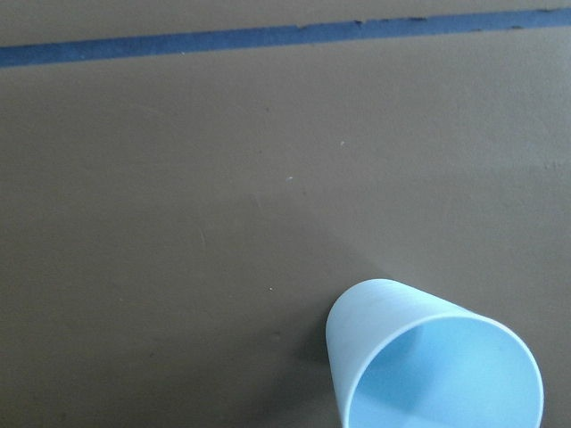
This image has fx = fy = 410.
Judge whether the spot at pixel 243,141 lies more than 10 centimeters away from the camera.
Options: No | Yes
Yes
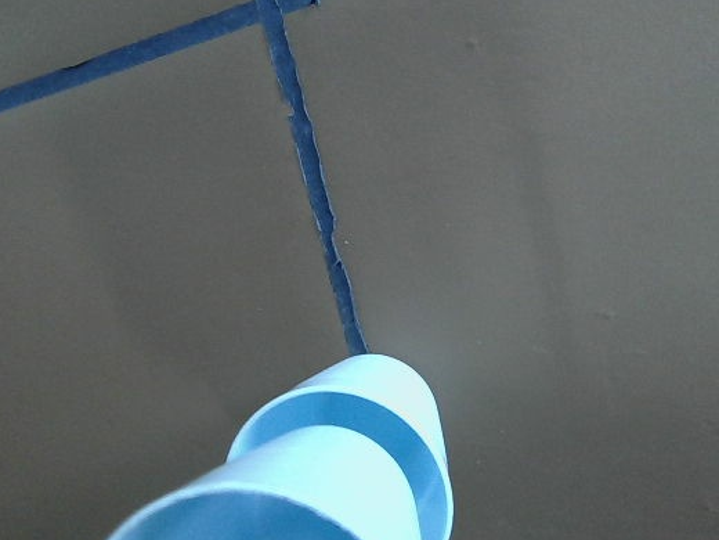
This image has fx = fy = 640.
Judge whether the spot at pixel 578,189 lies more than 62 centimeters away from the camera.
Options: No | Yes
No
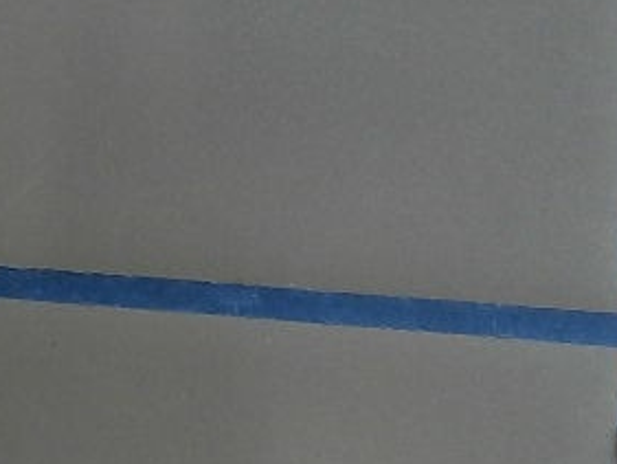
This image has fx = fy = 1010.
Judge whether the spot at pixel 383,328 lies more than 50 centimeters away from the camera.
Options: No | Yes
No
